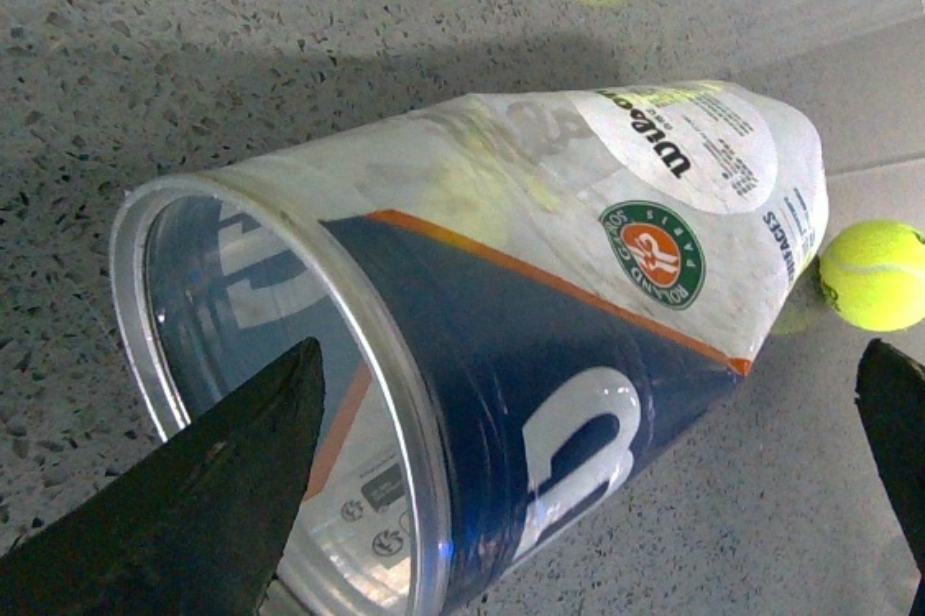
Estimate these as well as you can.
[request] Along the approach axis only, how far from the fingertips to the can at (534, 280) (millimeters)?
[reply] 15 mm
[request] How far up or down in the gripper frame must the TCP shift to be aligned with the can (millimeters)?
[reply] 6 mm up
